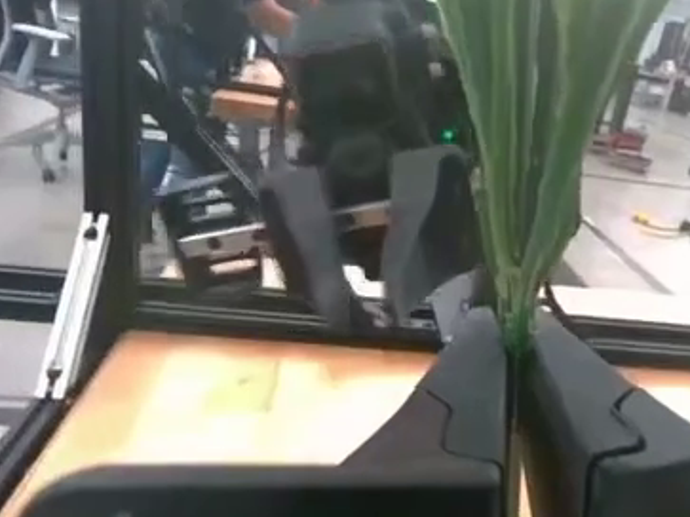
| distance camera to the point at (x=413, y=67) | 254mm |
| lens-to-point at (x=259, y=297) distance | 620mm |
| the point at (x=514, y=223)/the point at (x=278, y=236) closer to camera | the point at (x=514, y=223) |
